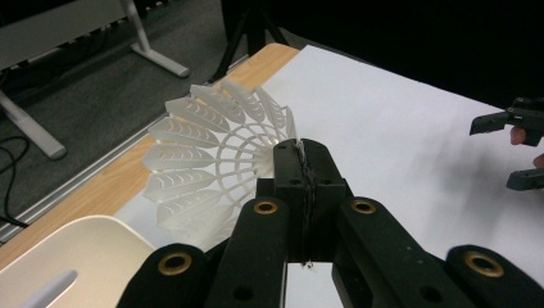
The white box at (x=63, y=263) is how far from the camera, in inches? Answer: The camera is 8.4 inches from the white box at (x=63, y=263).
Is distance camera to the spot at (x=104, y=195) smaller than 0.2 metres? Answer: no
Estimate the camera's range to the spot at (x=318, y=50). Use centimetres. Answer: 61.5 centimetres or so.
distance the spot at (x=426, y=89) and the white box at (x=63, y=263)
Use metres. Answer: Roughly 0.597 metres.
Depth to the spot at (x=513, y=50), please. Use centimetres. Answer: Looks like 104.5 centimetres.
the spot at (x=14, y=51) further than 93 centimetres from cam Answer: yes
